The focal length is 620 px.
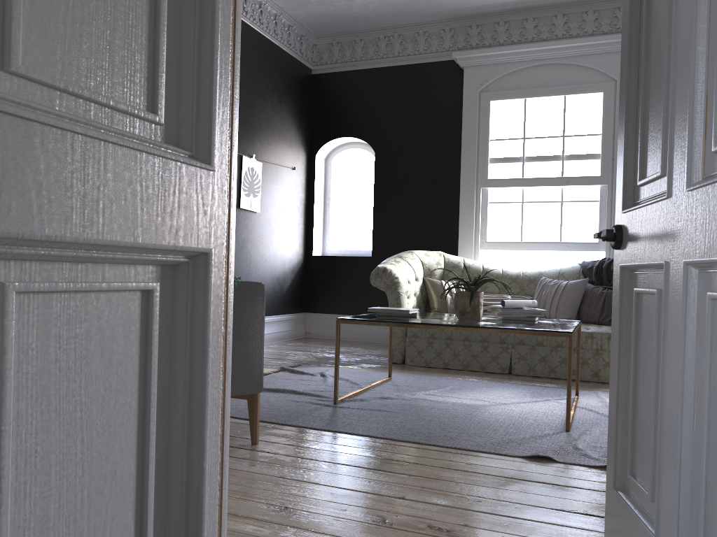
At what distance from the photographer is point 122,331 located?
1.08 meters

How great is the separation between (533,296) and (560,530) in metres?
4.39

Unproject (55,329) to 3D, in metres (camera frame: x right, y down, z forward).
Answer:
(-0.46, 0.07, 0.95)

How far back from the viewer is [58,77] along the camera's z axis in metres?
0.94

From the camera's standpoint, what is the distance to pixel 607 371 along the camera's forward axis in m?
5.22

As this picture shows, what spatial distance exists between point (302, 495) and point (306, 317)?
5.81 meters

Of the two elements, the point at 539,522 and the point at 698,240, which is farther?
the point at 539,522

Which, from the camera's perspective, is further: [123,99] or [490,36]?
[490,36]

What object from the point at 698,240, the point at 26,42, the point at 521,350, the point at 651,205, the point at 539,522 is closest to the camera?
the point at 26,42

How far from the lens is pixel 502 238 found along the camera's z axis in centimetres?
719

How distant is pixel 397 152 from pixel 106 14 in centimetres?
684

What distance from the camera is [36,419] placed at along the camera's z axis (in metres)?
0.92

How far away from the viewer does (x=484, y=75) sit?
23.5 feet

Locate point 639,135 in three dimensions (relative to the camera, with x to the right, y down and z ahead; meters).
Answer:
(0.82, -0.42, 1.80)

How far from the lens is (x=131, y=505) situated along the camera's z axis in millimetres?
1117

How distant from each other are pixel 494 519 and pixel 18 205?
1.90 meters

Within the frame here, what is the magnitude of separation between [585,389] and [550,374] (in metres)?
0.49

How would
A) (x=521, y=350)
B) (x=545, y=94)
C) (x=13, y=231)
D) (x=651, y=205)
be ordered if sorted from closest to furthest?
(x=13, y=231)
(x=651, y=205)
(x=521, y=350)
(x=545, y=94)

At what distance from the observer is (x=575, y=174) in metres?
6.84

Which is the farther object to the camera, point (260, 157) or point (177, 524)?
point (260, 157)

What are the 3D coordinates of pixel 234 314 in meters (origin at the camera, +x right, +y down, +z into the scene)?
(-0.59, 0.16, 2.92)

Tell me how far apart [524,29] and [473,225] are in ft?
7.55

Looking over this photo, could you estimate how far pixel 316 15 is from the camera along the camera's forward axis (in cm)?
736
